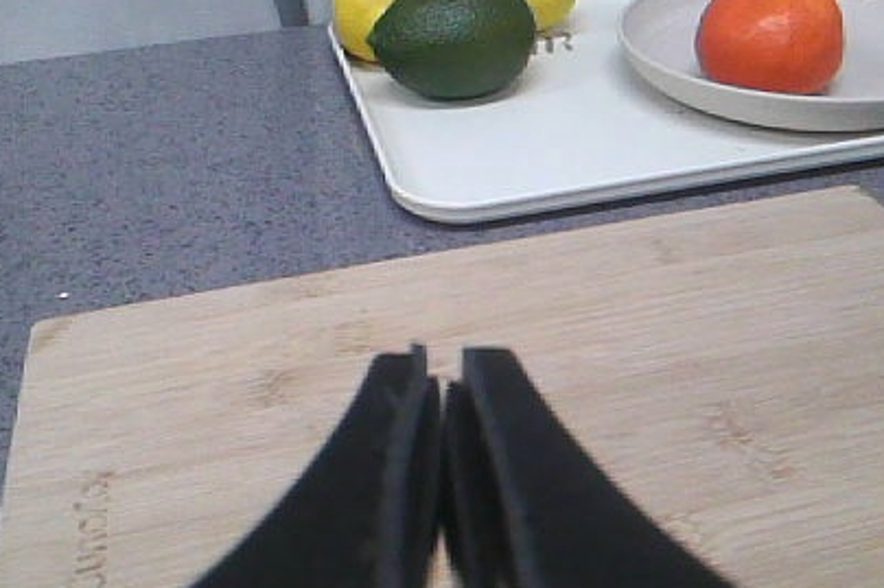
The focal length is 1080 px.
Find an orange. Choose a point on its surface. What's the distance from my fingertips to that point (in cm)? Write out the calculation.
Where the fingertips would meet: pixel (437, 480), depth ≈ 11.6 cm
Orange: pixel (769, 31), depth ≈ 51.6 cm
Ahead = object depth - fingertip depth = 51.6 - 11.6 = 40.0 cm
Right of the fingertips ≈ 15.7 cm
Down from the fingertips ≈ -10.1 cm
Total distance = √(ahead² + right² + down²) = √(40.0² + 15.7² + (-10.1)²) = 44.1 cm
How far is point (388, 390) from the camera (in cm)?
10.0
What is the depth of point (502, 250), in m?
0.413
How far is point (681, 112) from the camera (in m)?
0.545
